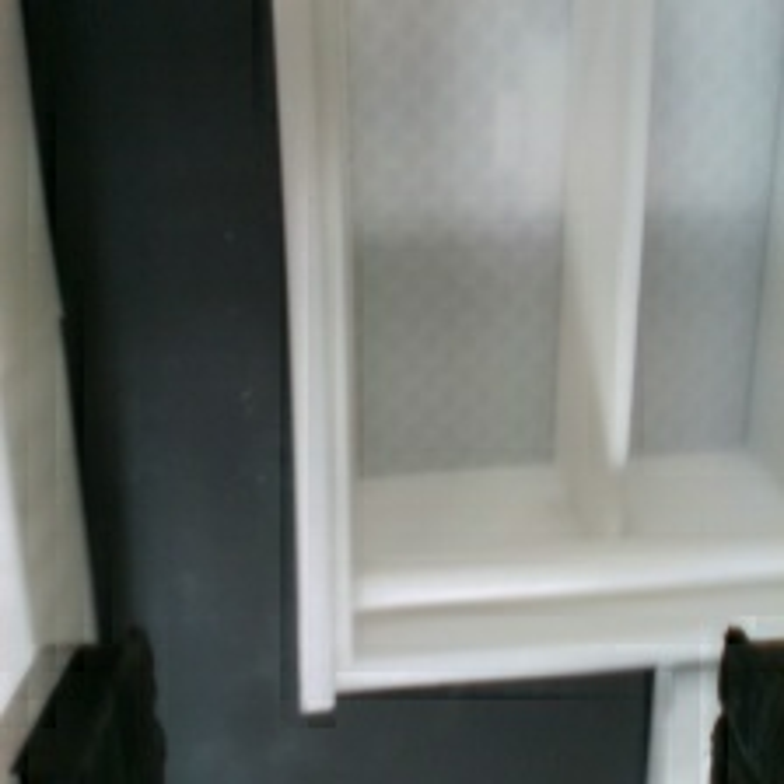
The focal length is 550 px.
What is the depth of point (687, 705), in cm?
18.2
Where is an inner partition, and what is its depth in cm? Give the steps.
Pixel: (596, 246)
Edge pixels: (566, 264), (640, 268)
Size in the image = √((640 − 566)² + (268 − 264)²) = 74 px
Physical size ≈ 2.2 cm
Distance from the camera = focal length × physical size ÷ size in the image = 550 × 2.2 ÷ 74 = 16.4 cm
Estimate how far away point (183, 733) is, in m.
0.185
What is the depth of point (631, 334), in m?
0.170
